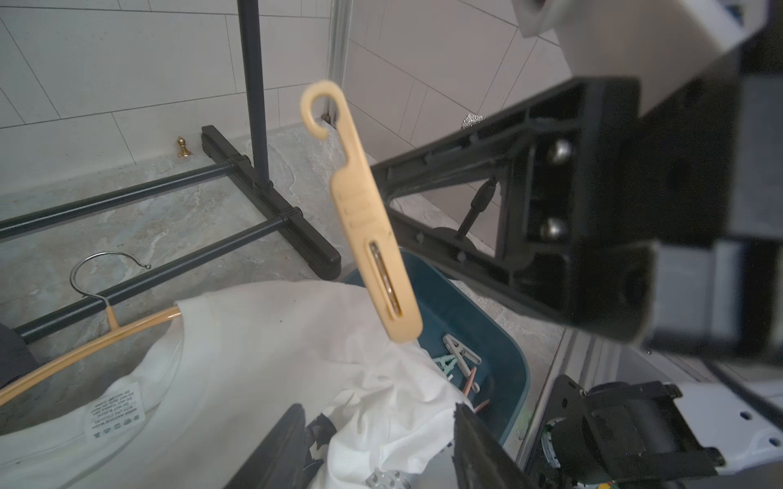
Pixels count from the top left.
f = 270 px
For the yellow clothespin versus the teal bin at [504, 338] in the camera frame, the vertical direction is up.
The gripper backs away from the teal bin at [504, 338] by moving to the left.
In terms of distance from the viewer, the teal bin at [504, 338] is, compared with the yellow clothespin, farther.
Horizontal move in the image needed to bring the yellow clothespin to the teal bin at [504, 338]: right.
